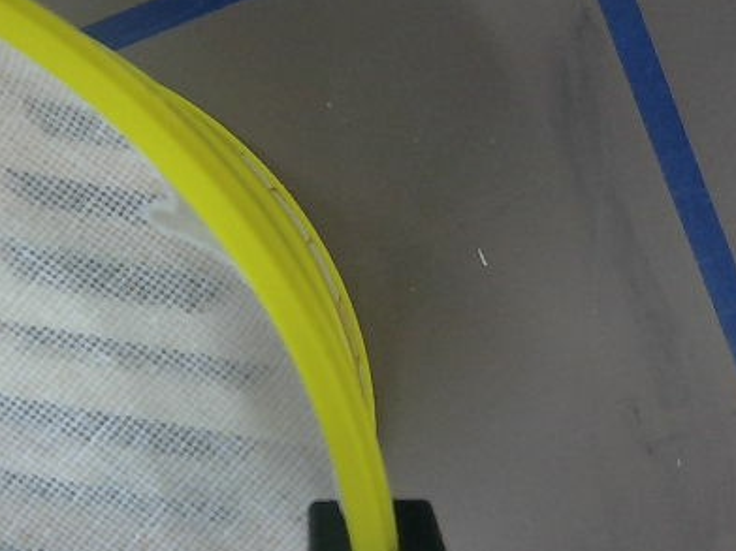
How far does point (166,123) lie from the point of view of this shot?
12.9 cm

What is the depth value of point (721,87)?
25.1 cm

Estimate depth: point (537,290).
25.6 cm

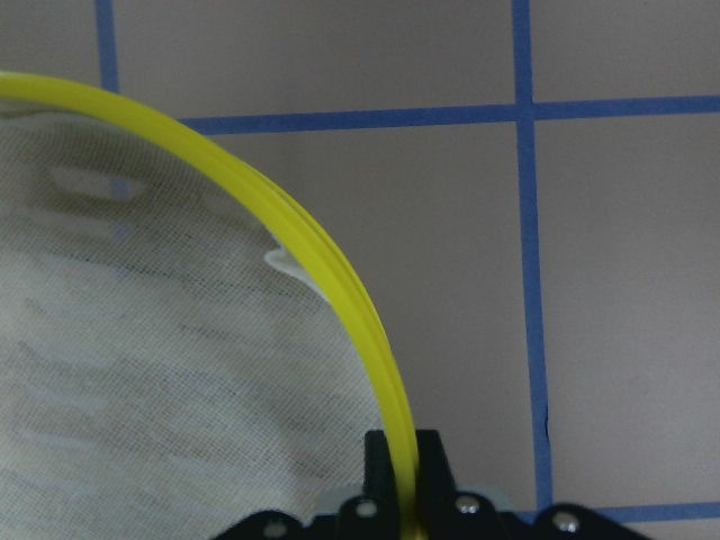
How far does point (414,441) lie from the point of view of this shot?
13.9 cm

What is the depth value of point (343,225)?
29.7 cm

Estimate depth: point (197,210).
14.6 cm

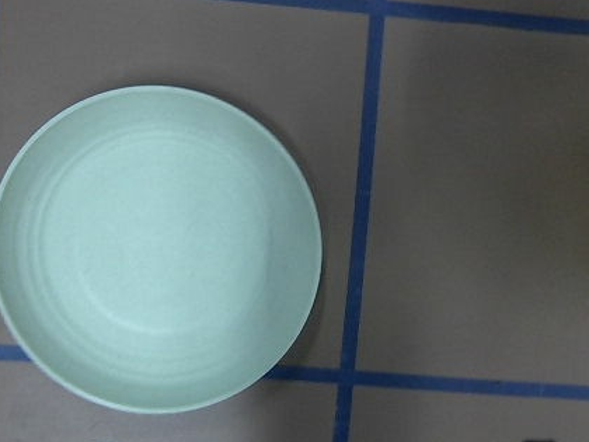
How far does point (76,320) lie from the point of view of this shot?
41.1 cm

What is the depth value of point (275,96)?
41.4 cm

Estimate depth: point (526,299).
43.5 cm

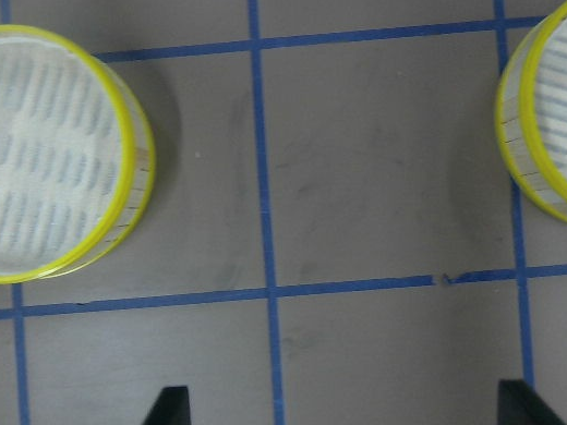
How far does point (435,356) lie from the point of view of this shot?
47.4 cm

What is the depth value of point (93,202)?
46.2 cm

Estimate depth: point (193,53).
48.7 cm

